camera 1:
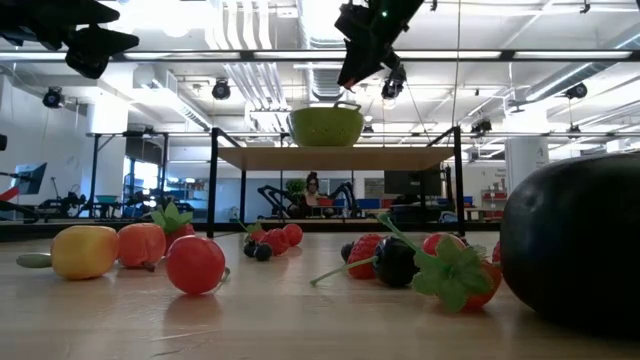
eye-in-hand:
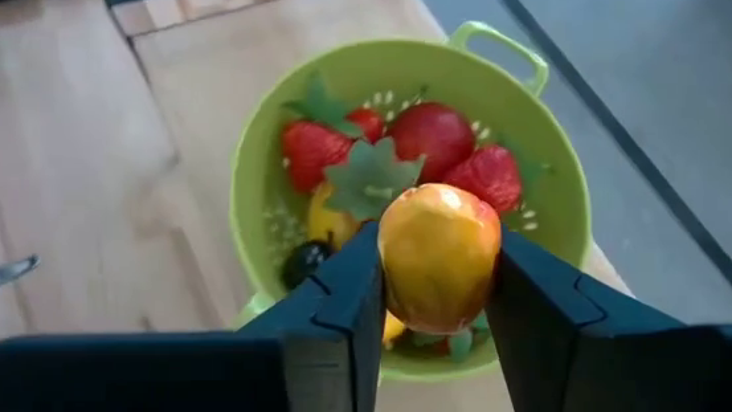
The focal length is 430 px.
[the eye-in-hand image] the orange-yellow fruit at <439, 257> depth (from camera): 8.7 centimetres.
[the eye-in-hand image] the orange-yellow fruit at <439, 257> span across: 2.4 centimetres.
